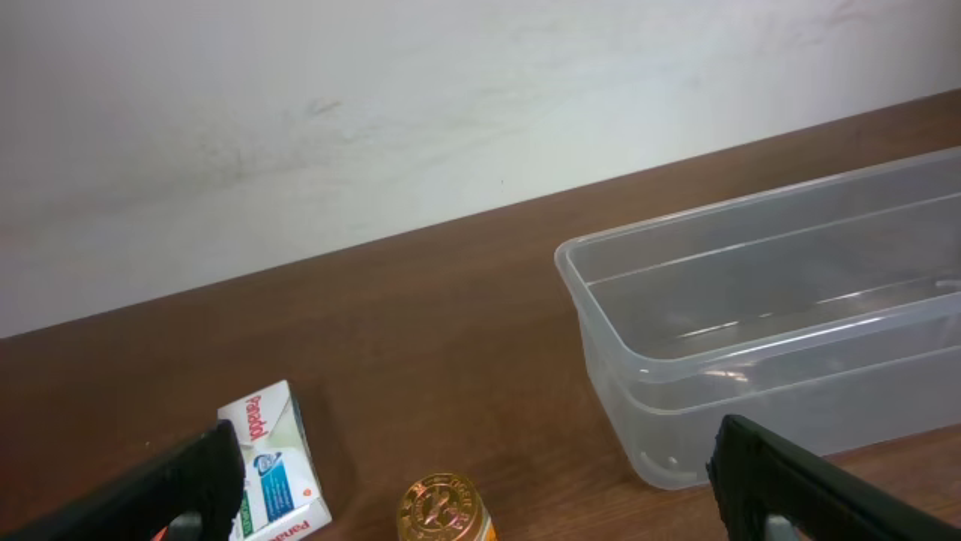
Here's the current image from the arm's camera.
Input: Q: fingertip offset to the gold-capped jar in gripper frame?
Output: Left by 2 cm, down by 12 cm and forward by 8 cm.
